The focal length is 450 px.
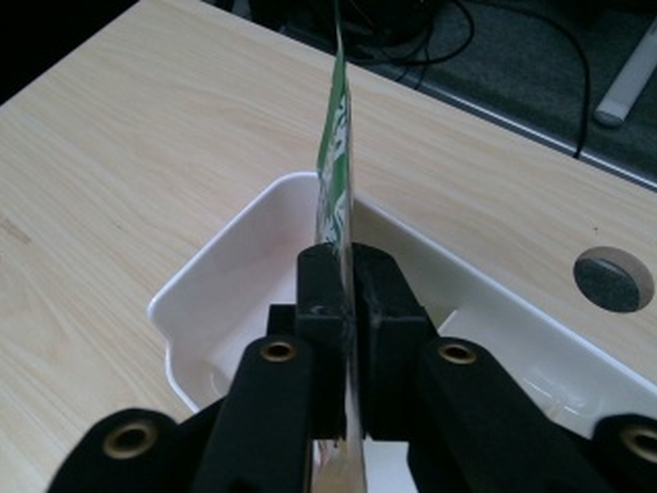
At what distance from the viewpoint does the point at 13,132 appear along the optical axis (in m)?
0.41

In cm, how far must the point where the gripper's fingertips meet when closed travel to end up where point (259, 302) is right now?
20.7

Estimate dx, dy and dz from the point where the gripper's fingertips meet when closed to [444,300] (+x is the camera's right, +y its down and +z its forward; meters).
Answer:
(0.064, 0.024, 0.144)

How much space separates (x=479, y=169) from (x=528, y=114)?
1.07 meters

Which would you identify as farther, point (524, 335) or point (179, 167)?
point (179, 167)

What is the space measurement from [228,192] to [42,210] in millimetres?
165

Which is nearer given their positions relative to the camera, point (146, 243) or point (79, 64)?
point (146, 243)

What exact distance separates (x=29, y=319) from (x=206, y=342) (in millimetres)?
154

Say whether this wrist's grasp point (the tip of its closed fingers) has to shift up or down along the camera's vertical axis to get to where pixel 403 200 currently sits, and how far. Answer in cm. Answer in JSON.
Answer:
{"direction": "up", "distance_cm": 4.3}

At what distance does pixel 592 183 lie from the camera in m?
0.35

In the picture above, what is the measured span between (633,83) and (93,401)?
1.48 m

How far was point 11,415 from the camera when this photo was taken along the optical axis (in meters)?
0.29

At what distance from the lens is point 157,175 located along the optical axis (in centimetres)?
38.0

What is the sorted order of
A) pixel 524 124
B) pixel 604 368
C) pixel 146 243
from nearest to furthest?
pixel 604 368 → pixel 146 243 → pixel 524 124

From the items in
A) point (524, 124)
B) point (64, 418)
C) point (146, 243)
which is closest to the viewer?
point (64, 418)

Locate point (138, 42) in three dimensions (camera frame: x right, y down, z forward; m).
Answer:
(-0.205, -0.220, 0.465)

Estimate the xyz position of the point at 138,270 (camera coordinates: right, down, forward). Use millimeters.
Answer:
(-148, 18, 337)

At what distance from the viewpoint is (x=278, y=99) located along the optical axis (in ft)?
1.35

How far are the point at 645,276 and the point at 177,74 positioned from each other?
0.43 meters

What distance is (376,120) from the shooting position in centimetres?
39.6

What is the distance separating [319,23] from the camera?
1383 mm

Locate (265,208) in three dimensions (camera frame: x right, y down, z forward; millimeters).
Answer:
(-37, -22, 259)

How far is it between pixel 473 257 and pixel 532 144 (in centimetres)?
11.8

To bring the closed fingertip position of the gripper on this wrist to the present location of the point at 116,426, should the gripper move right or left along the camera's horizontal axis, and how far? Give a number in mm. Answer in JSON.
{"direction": "left", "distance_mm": 28}

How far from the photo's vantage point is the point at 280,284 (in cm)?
31.8

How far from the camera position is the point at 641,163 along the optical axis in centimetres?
119.6
